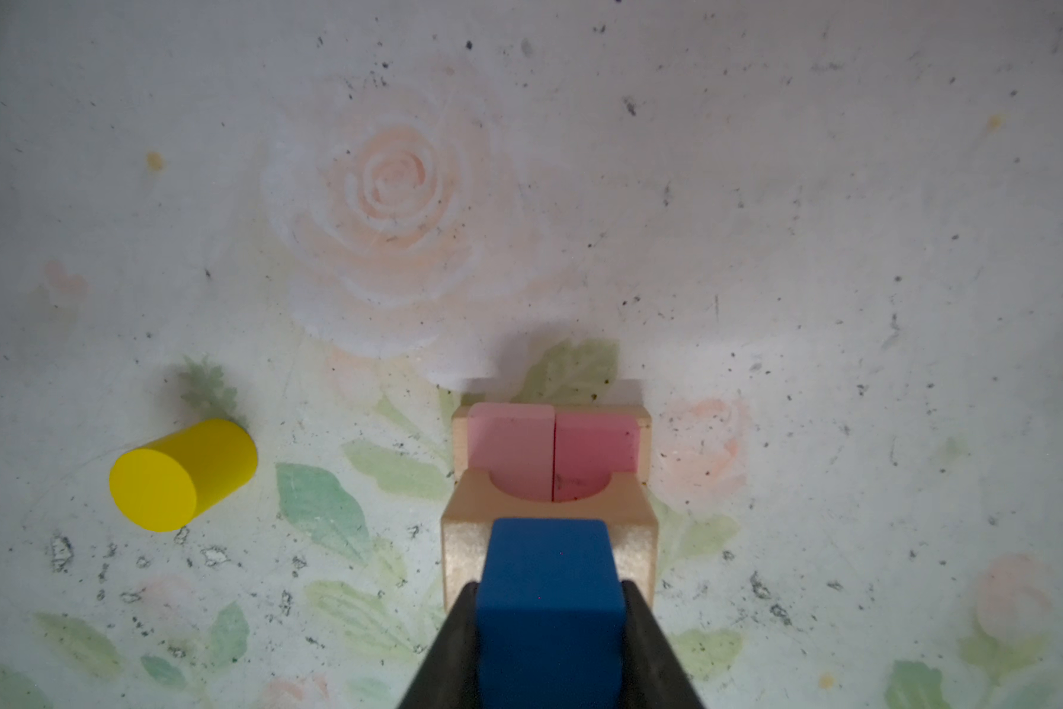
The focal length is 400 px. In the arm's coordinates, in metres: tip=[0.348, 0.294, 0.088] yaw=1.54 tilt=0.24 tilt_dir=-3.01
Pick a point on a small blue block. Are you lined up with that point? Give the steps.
Small blue block: at (550, 596)
Where the gripper would land: (545, 605)
Offset right in the image ~ 0.002 m
Offset up in the image ~ 0.012 m
Image right, in the arm's axes = (cos(yaw), sin(yaw)) = (cos(1.54), sin(1.54)) = (0.031, 1.000)
Image up, in the arm's axes = (-sin(yaw), cos(yaw)) = (-1.000, 0.031)
Move = offset right * image right + offset up * image up = 0.002 * (0.031, 1.000) + 0.012 * (-1.000, 0.031) = (-0.012, 0.002) m
New position = tip + move = (0.348, 0.294) + (-0.012, 0.002) = (0.336, 0.296) m
Distance to move = sqrt((-0.012)**2 + 0.002**2) = 0.012 m
Lined up (within 0.02 m)? 0.012 < 0.02, so yes
